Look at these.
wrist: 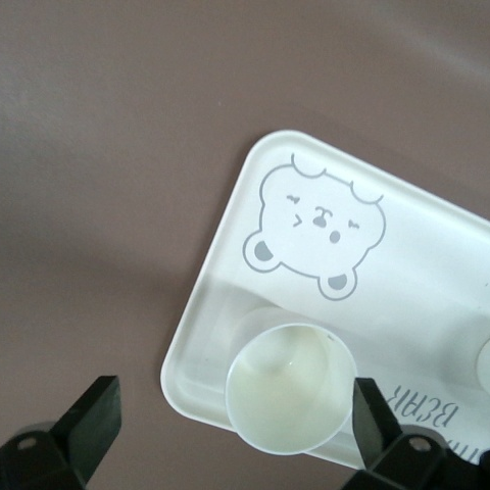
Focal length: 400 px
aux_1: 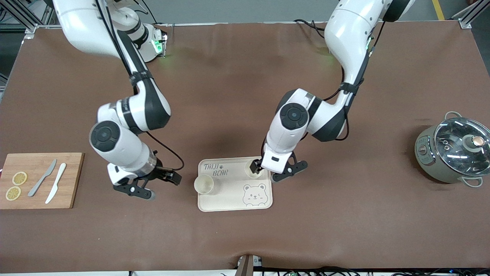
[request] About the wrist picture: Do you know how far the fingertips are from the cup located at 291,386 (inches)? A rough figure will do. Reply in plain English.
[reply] I'd put it at 5 inches.
